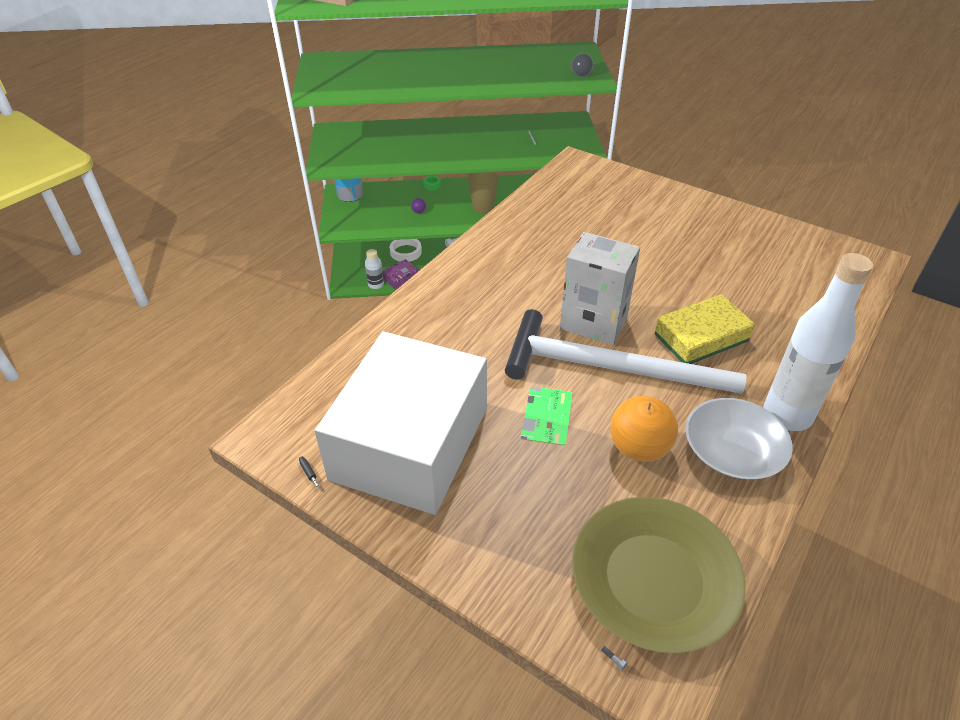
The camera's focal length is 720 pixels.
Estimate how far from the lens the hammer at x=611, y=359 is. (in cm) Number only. 92.7
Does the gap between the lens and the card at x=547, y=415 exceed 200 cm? No.
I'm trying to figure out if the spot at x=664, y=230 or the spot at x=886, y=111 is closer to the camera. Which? spot at x=664, y=230
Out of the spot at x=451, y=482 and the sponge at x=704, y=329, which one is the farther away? sponge at x=704, y=329
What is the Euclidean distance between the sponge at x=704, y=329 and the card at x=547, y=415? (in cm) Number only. 24.6
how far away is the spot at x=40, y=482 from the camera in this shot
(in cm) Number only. 164.8
